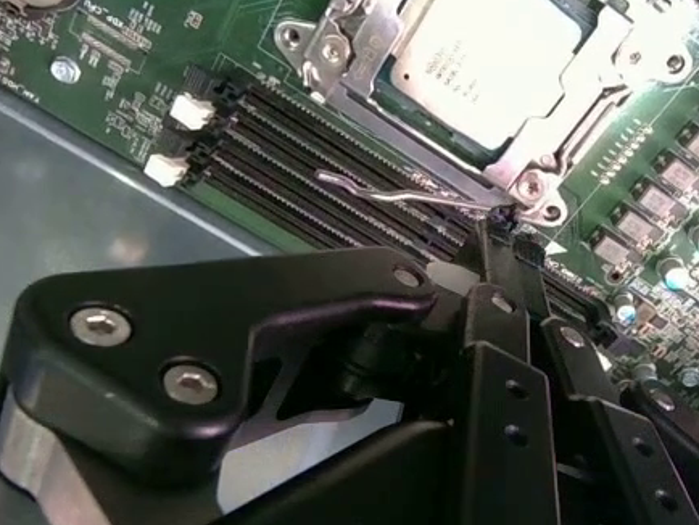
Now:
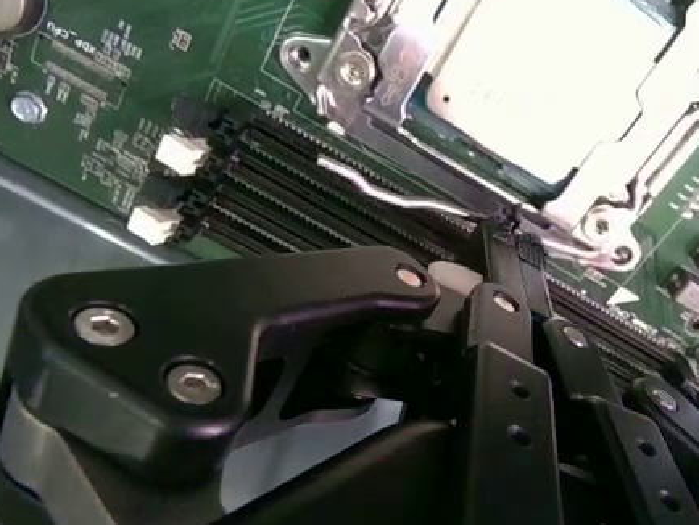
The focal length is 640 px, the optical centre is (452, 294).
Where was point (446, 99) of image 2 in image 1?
[407, 76]
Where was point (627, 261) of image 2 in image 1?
[556, 218]
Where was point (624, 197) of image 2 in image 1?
[552, 163]
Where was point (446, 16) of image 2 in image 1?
[407, 10]
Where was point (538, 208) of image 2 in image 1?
[481, 170]
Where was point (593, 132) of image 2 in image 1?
[525, 109]
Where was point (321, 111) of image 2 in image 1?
[306, 83]
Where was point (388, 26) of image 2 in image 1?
[362, 16]
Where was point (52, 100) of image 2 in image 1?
[84, 64]
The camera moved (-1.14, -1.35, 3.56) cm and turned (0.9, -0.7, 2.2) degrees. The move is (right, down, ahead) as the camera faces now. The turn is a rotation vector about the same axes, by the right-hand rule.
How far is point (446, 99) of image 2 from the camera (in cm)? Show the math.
Same point in image 1: (407, 76)
Lens distortion: small
With the camera's turn undone = (407, 76) rotated by (-0.9, 0.7, -2.2) degrees = (407, 89)
Parallax in x = 407 - 446 = -39 px
Pixels from centre = 407 - 452 = -45 px
Depth = (focal length × move right - pixels from centre × move ahead) / parallax = (640 × (-1.14) - (-45) × 3.56) / (-39) = (-729.6 - (-160.2)) / (-39) = -569.4 / (-39) = 14.6 cm
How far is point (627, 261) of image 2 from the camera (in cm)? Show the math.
Same point in image 1: (556, 218)
Lens distortion: small
With the camera's turn undone = (556, 218) rotated by (-0.9, 0.7, -2.2) degrees = (561, 224)
Parallax in x = 561 - 627 = -66 px
Pixels from centre = 561 - 452 = 109 px
Depth = (focal length × move right - pixels from centre × move ahead) / parallax = (640 × (-1.14) - 109 × 3.56) / (-66) = (-729.6 - 388.04) / (-66) = -1117.64 / (-66) = 16.9 cm
